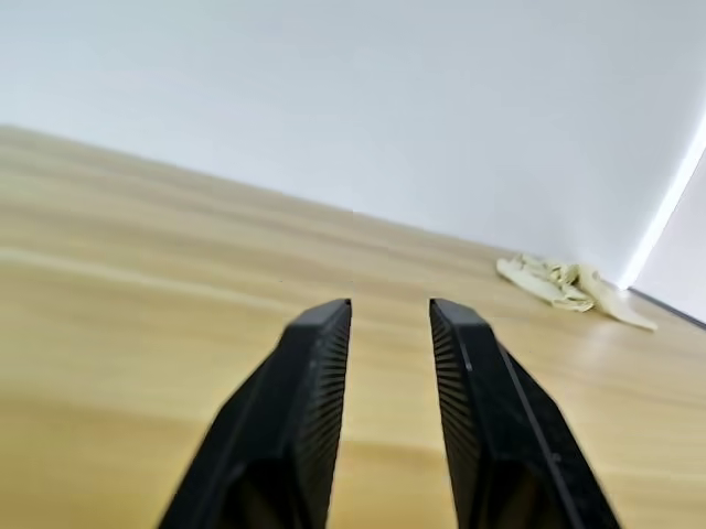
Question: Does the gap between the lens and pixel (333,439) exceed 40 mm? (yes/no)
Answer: yes

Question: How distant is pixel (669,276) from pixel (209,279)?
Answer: My estimate is 90.8 cm.

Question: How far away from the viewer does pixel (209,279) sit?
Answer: It's 28.8 cm away.

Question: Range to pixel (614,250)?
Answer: Around 71.7 cm.

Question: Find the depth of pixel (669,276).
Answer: Close to 71.8 cm.

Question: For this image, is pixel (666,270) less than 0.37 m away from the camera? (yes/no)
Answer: no

